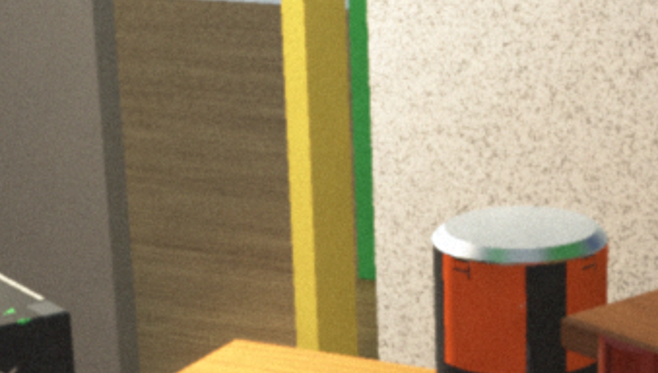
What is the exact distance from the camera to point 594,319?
1.347 feet

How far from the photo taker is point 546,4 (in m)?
1.026

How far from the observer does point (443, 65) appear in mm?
1066

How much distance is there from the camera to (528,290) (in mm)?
681
